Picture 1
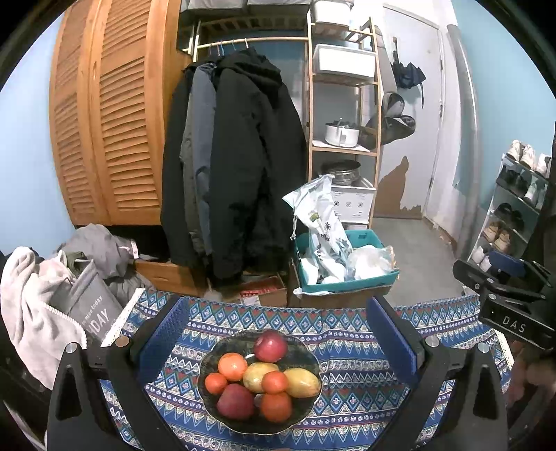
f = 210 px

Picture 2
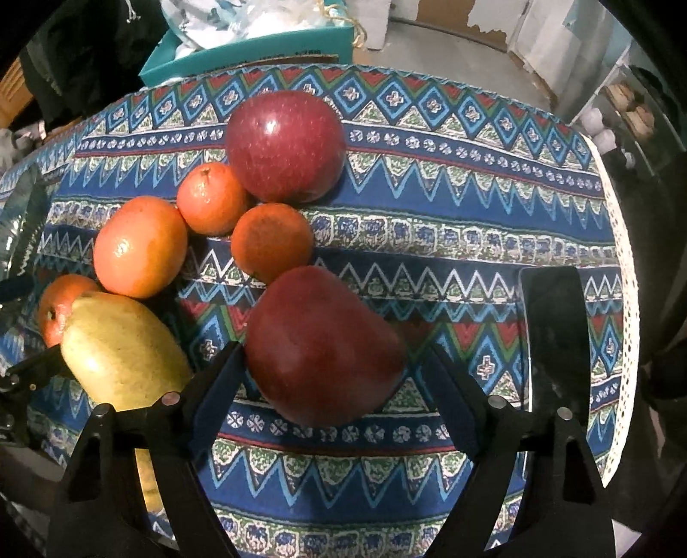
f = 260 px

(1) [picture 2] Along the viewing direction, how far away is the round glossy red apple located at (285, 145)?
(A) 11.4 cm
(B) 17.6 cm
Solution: A
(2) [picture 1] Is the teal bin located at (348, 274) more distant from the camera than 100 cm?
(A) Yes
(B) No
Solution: B
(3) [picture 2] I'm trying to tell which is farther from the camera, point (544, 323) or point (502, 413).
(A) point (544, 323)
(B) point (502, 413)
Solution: A
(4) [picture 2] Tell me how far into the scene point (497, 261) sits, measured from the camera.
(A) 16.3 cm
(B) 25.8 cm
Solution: A
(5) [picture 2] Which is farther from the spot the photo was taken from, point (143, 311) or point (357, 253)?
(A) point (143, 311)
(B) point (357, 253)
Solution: B
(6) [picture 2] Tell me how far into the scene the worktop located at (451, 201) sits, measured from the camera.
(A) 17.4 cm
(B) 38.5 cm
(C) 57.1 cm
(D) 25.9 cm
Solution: A
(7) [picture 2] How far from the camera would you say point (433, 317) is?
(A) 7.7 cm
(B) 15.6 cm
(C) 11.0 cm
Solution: B
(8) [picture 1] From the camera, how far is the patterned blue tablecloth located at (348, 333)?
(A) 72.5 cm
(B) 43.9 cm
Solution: B
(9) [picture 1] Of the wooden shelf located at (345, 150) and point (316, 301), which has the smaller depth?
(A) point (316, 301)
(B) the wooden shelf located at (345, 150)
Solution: A
